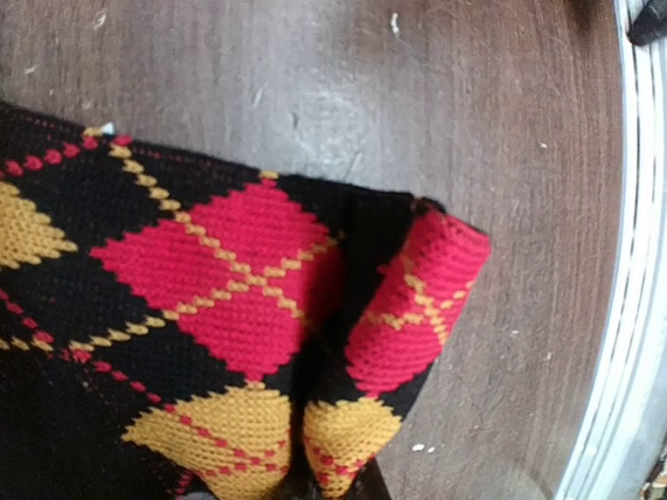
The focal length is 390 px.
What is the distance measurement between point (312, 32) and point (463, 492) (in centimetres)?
17.0

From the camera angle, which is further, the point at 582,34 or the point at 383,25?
the point at 582,34

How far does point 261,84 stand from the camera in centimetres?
7.4

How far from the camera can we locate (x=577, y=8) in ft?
0.39

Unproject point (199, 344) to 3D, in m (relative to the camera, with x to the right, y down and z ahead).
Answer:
(-0.025, 0.017, 0.068)

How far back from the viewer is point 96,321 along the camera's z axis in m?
0.06

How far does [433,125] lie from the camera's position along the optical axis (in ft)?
0.31

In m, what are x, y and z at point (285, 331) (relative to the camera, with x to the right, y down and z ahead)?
(-0.009, 0.015, 0.073)

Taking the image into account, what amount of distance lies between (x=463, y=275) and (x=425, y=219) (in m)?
0.01

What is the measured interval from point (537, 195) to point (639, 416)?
0.28m

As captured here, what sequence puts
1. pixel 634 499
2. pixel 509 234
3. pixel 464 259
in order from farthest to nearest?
pixel 634 499 > pixel 509 234 > pixel 464 259

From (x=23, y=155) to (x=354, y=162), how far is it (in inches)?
2.65

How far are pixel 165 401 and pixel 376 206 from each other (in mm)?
56

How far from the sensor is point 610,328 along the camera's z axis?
170 mm

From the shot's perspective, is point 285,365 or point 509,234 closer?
point 285,365

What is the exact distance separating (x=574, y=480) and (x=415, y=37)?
0.922 ft

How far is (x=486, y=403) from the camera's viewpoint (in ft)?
0.42

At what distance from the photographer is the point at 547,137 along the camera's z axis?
11.7 centimetres

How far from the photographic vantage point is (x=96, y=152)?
0.190ft

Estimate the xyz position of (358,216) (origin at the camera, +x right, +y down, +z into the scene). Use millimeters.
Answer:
(5, -7, 77)

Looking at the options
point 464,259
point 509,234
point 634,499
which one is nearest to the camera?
point 464,259

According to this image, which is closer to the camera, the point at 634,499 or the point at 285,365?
the point at 285,365

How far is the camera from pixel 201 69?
0.07 metres
